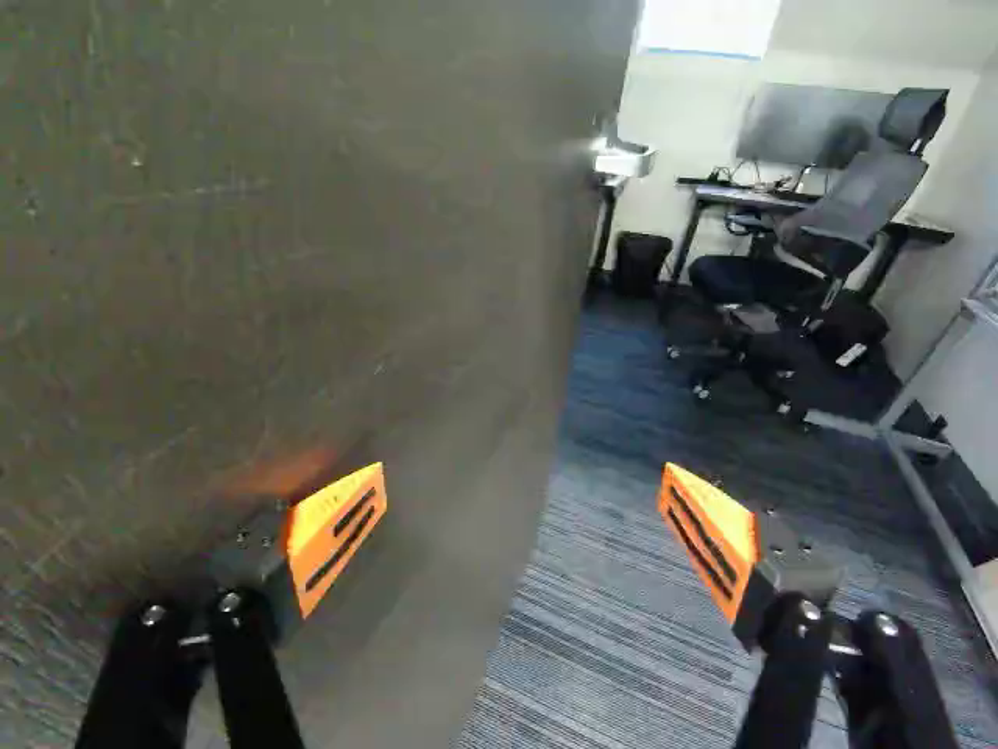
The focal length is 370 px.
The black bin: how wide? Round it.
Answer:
~0.3 meters.
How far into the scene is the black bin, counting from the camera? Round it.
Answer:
~2.6 meters.
